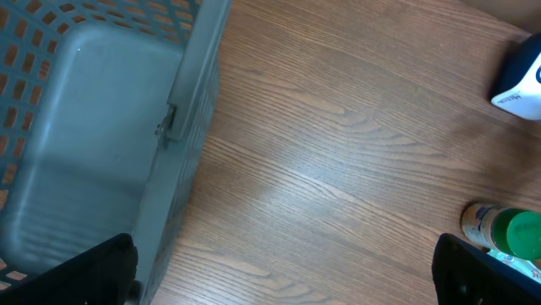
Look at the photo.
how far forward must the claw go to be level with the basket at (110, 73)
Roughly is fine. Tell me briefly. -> Around 35 cm to go.
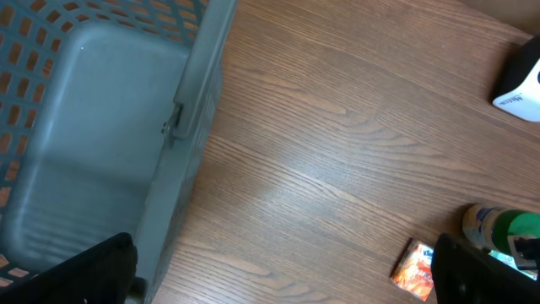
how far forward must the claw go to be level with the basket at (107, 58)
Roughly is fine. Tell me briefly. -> Around 36 cm to go.
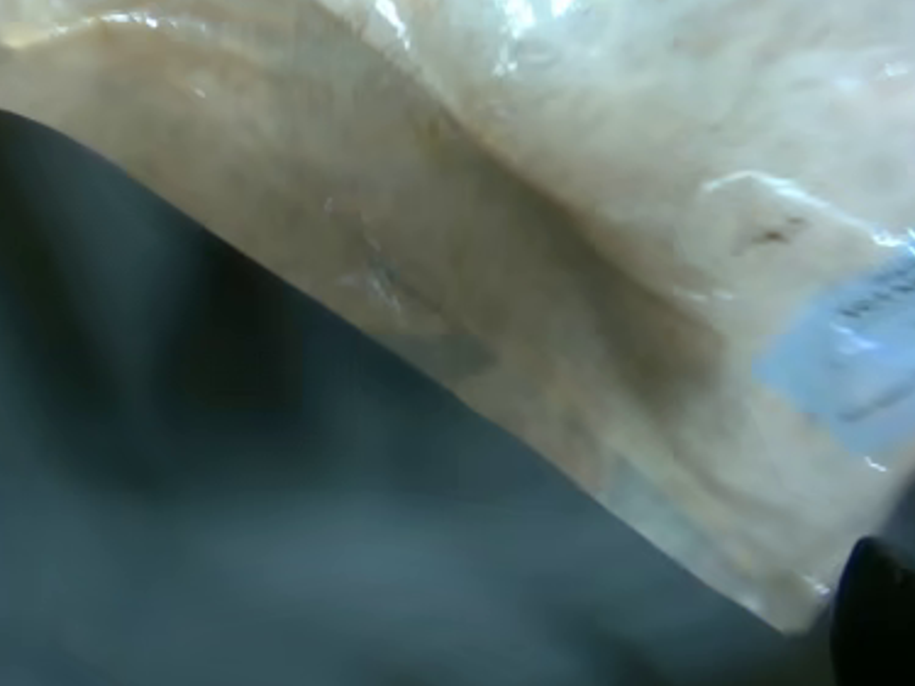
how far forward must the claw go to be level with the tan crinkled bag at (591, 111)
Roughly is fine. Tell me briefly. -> Around 5 cm to go.
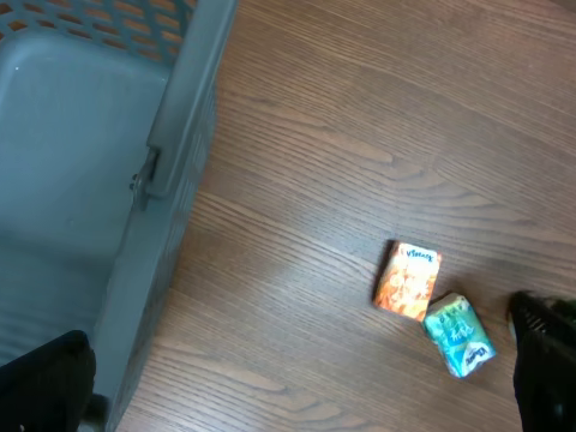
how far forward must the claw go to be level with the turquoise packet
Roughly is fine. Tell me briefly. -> Around 25 cm to go.
